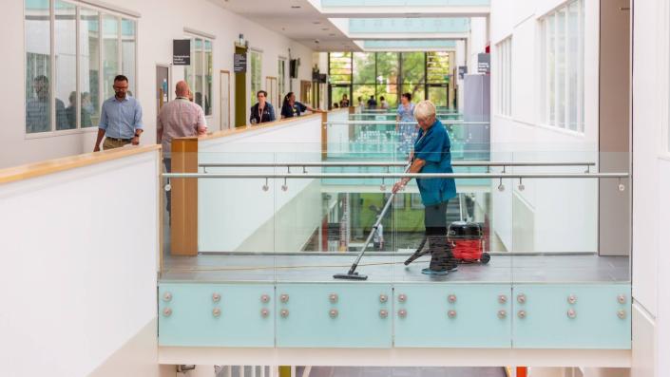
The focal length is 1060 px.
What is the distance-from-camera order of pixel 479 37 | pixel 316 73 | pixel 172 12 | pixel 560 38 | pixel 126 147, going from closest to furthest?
pixel 126 147 < pixel 560 38 < pixel 172 12 < pixel 479 37 < pixel 316 73

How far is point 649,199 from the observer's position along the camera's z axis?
848 cm

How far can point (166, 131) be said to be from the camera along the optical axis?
44.0ft

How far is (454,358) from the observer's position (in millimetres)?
9289

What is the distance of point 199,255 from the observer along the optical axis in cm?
938

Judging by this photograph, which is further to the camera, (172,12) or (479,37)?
(479,37)

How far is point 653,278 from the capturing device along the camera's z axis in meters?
8.38

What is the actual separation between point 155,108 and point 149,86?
18.0 inches

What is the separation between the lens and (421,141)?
9.30 metres

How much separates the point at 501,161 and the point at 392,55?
61146 millimetres

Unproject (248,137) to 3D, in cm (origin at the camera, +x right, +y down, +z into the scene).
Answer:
(-118, -70, 1442)

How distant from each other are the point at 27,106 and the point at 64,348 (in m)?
7.22

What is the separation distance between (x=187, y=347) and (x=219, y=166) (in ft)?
5.27

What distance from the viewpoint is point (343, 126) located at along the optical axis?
24.7 meters

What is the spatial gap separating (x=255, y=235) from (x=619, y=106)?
446 centimetres

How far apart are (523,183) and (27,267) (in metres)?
4.72

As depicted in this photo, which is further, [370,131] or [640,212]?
[370,131]

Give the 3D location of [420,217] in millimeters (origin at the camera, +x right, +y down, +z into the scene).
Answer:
(741, 255, 9188)

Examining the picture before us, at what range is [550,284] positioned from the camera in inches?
361

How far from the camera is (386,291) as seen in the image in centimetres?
927

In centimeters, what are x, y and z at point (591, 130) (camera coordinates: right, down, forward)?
(292, -66, 1209)

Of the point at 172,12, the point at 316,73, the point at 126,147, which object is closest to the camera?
the point at 126,147

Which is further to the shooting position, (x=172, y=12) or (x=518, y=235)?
(x=172, y=12)
